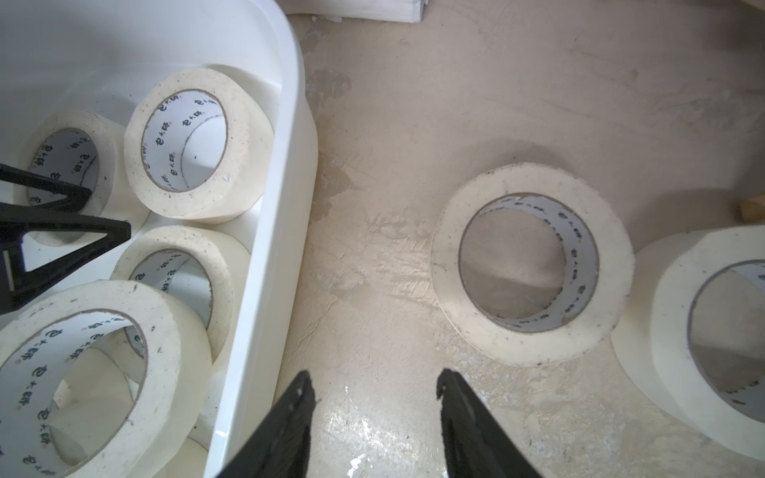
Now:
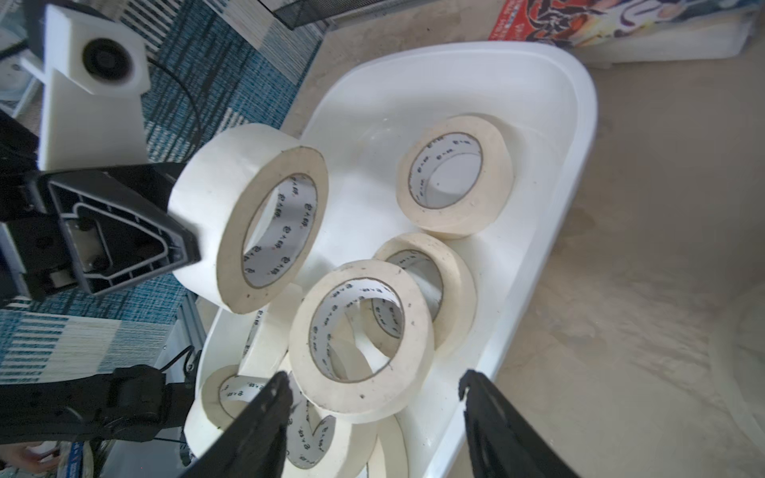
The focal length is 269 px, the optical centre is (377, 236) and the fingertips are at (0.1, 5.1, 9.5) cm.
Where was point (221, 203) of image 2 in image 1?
out of view
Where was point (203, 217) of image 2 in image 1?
out of view
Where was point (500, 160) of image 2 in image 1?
[248, 122]
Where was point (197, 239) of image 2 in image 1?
out of view
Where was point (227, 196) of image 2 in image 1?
out of view
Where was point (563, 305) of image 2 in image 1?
[337, 263]
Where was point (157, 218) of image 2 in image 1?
out of view
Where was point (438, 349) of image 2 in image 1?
[218, 357]
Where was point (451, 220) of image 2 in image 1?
[206, 202]
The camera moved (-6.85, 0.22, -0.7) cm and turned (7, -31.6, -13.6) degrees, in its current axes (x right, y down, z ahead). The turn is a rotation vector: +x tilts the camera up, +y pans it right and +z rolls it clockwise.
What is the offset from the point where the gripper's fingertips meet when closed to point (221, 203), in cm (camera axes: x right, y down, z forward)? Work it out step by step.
In image 1: out of view, so can't triangulate
Depth by eye ≈ 13.4 cm
Right of the camera = (x − centre x) × depth / focal length = (221 − 377) × 13.4 / 269 = -7.8 cm
Down from the camera = (y − centre y) × depth / focal length = (203 − 236) × 13.4 / 269 = -1.6 cm
From the fingertips = (right, down, depth) − fingertips = (-7.8, -1.6, 13.4) − (0.1, 5.1, 9.5) = (-7.9, -6.7, 3.9) cm
If I closed now, would that point be between the fingertips? no
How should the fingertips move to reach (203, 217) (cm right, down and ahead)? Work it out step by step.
In image 1: out of view, so can't triangulate
Depth by eye ≈ 13.6 cm
Right of the camera = (x − centre x) × depth / focal length = (203 − 377) × 13.6 / 269 = -8.8 cm
Down from the camera = (y − centre y) × depth / focal length = (217 − 236) × 13.6 / 269 = -1.0 cm
From the fingertips = (right, down, depth) − fingertips = (-8.8, -1.0, 13.6) − (0.1, 5.1, 9.5) = (-8.9, -6.1, 4.1) cm
If I closed now, would that point be between the fingertips? no
